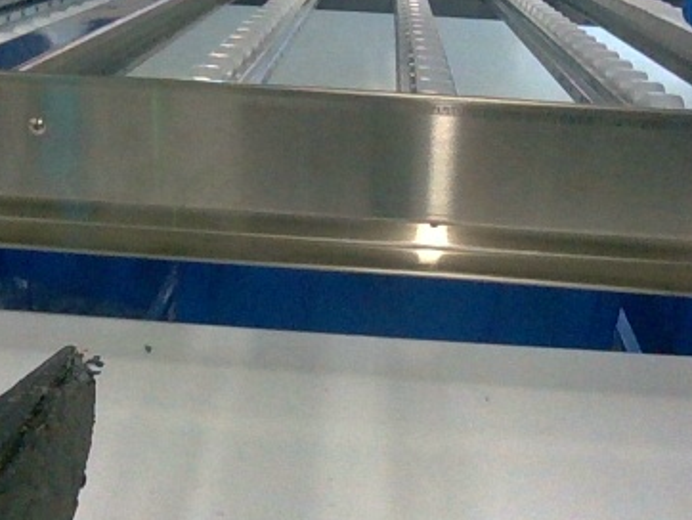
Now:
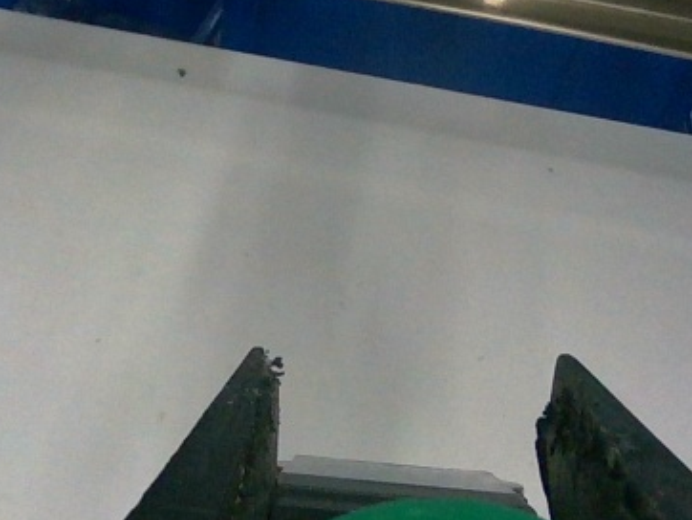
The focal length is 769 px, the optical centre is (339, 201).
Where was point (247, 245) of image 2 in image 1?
[220, 503]
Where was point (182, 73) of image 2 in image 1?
[149, 349]
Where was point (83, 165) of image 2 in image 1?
hidden
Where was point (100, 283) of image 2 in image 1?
out of view
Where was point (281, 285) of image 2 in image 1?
out of view
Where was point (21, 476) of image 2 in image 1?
out of view
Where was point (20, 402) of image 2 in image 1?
out of view
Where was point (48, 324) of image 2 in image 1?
out of view
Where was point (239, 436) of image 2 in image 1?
on the gripper
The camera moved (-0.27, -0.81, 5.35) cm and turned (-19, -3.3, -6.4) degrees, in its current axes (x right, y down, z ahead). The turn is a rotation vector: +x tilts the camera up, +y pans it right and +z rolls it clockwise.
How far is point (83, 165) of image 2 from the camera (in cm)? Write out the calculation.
Same point in image 1: hidden, so can't triangulate
Depth ≈ 37.1 cm
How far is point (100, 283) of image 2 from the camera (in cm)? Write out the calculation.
Same point in image 1: out of view, so can't triangulate
Depth ≈ 32.9 cm
